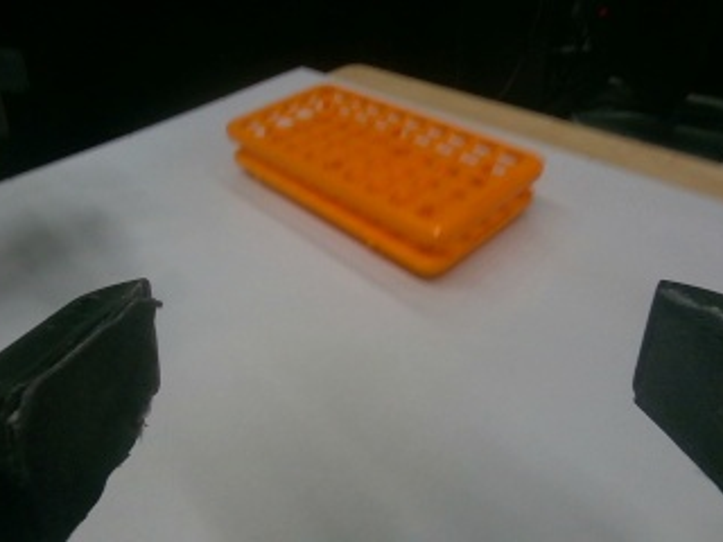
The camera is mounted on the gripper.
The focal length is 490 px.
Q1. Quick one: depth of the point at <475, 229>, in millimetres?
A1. 336 mm

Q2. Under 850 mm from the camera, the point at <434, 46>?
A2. No

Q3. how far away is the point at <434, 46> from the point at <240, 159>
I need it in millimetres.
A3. 1318 mm

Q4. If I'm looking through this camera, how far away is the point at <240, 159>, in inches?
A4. 17.1 in

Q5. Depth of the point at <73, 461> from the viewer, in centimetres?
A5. 6.4 cm

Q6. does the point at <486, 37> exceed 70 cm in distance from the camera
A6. Yes

